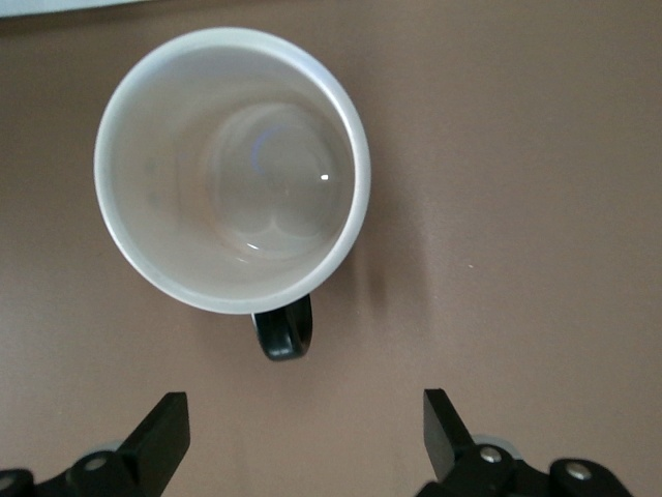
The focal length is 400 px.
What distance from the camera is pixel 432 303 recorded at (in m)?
0.226

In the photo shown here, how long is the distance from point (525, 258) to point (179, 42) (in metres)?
0.195

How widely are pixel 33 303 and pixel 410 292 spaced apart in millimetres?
222

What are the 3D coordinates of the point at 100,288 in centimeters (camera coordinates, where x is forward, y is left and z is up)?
(23.3, 13.6, -2.2)

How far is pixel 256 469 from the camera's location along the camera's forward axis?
24.5cm

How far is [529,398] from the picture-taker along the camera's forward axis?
0.232 m

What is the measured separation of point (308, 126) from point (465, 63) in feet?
0.290

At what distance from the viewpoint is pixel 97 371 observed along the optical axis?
0.240m

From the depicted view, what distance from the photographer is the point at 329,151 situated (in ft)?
0.712

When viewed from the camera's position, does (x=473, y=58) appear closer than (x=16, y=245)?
Yes

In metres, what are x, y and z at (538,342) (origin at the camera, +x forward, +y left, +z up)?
(0.227, -0.117, -0.052)

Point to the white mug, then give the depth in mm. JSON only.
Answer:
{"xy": [231, 170], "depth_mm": 221}

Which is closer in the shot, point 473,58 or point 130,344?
point 473,58

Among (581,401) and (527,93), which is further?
(581,401)

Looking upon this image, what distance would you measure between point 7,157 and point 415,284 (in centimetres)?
24.1

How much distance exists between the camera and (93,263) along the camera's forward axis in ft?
0.758

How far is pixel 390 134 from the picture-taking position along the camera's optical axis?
0.214 meters

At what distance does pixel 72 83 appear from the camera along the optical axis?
0.713ft
